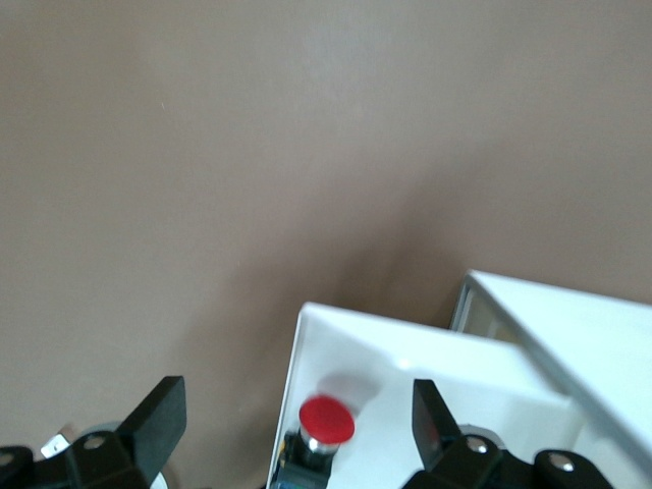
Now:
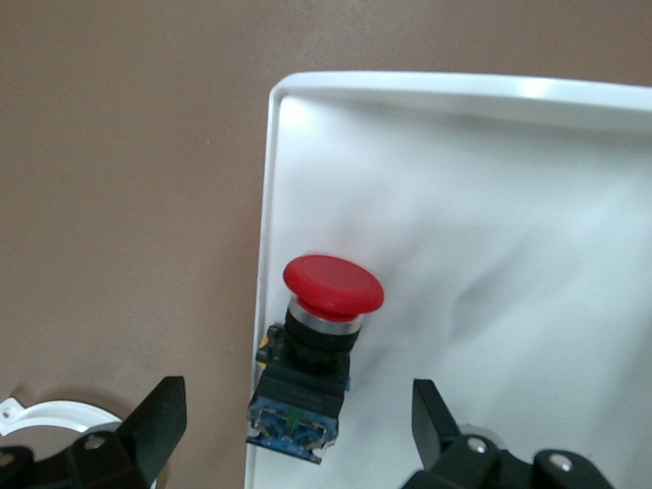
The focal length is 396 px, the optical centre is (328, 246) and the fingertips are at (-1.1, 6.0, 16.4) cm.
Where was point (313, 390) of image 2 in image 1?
[310, 478]
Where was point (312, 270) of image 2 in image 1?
[315, 412]
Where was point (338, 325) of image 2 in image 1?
[325, 447]
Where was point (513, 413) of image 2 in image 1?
out of view
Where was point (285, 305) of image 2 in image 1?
[300, 427]
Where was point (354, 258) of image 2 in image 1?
[343, 400]
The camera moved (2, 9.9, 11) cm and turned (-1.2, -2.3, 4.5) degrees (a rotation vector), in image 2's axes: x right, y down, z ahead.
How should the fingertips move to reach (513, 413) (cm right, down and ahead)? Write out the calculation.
Match in image 1: out of view, so can't triangulate
Depth by eye ≈ 17.3 cm
Right of the camera ≈ 8.2 cm
Down from the camera ≈ 7.4 cm
From the fingertips = (right, down, depth) - fingertips = (8.2, 7.4, 17.3) - (-1.1, 6.0, 16.4) = (9.3, 1.4, 0.9) cm
Between the fingers? no
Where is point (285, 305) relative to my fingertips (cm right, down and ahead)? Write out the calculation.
Match in image 1: (300, 427)
Lens distortion: small
Corrected for the turn = (300, 427) rotated by (1.2, 2.3, -4.5) degrees = (330, 418)
Shift in y = 418 - 305 = 113 px
Pixels from centre = 418 - 246 = 172 px
Depth = (focal length × move down - pixels from centre × move ahead) / shift = (396 × 9.9 - 172 × 11) / 113 = (3920.4 - 1892) / 113 = 2028.4 / 113 = 18.0 cm
Right of the camera = (x - centre x) × depth / focal length = (285 - 328) × 18.0 / 396 = -2.0 cm
Down from the camera = (y - centre y) × depth / focal length = (305 - 246) × 18.0 / 396 = 2.7 cm
From the fingertips = (right, down, depth) - fingertips = (-2.0, 2.7, 18.0) - (-1.1, 6.0, 16.4) = (-0.9, -3.3, 1.6) cm
Between the fingers? no
